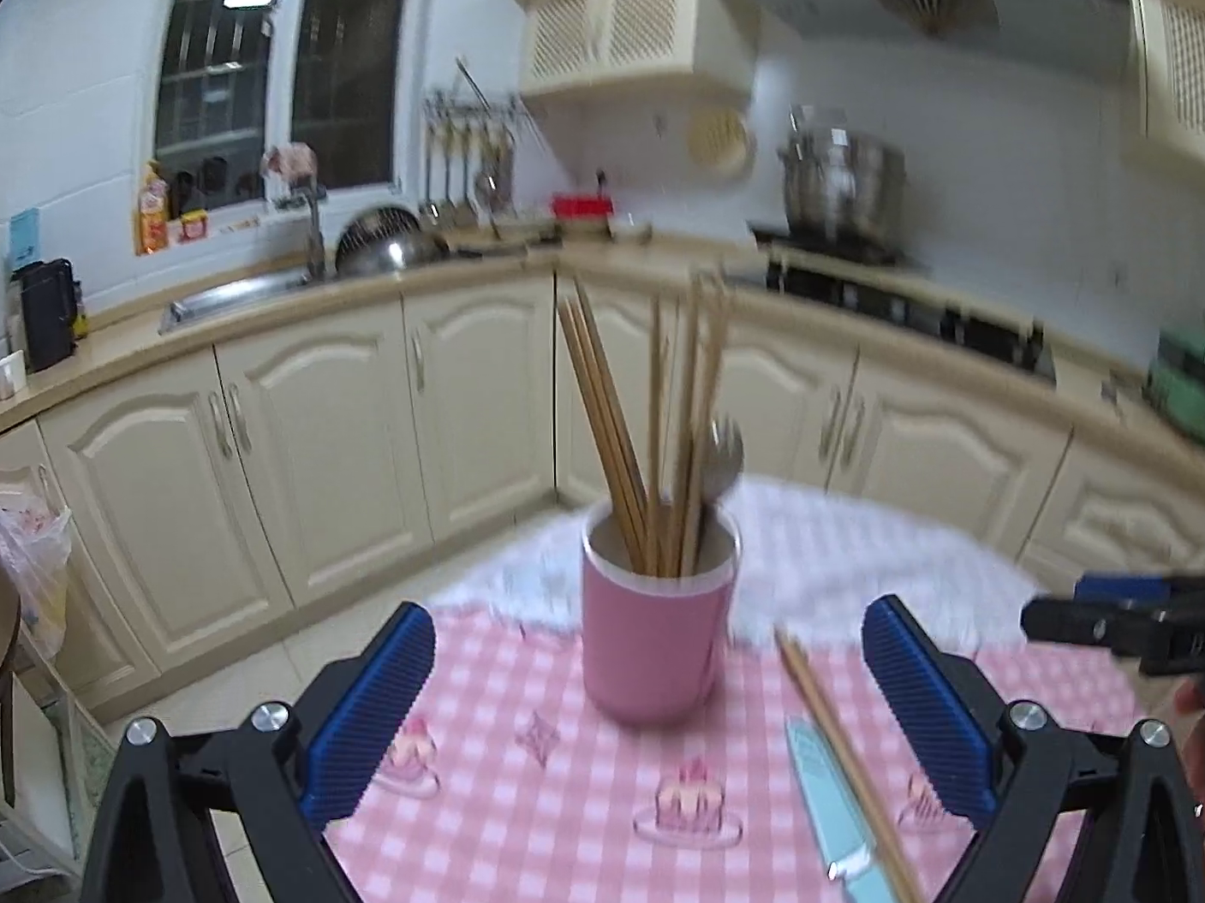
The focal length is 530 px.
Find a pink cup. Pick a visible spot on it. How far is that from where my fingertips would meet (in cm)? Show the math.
Where the fingertips would meet: pixel (645, 593), depth ≈ 13.1 cm
Pink cup: pixel (653, 634), depth ≈ 24.2 cm
Forward = object depth − fingertip depth = 24.2 − 13.1 = 11.1 cm
Right of the fingertips ≈ 0.3 cm
Down from the fingertips ≈ 5.0 cm
Total distance = √(forward² + right² + down²) = √(11.1² + 0.3² + 5.0²) = 12.2 cm
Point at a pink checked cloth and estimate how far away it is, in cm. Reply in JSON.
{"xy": [505, 847], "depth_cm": 20.1}
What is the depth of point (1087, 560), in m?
0.657
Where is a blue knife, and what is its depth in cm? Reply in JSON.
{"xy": [844, 835], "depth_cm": 20.9}
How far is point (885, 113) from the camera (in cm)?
109.7
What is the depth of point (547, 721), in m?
0.274
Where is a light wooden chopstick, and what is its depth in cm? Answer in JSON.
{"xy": [796, 662], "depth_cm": 31.9}
